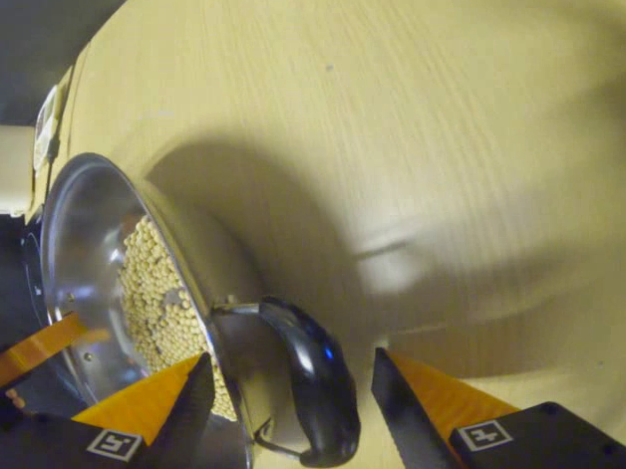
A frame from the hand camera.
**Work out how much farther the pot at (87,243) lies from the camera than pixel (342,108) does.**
about 0.085 meters

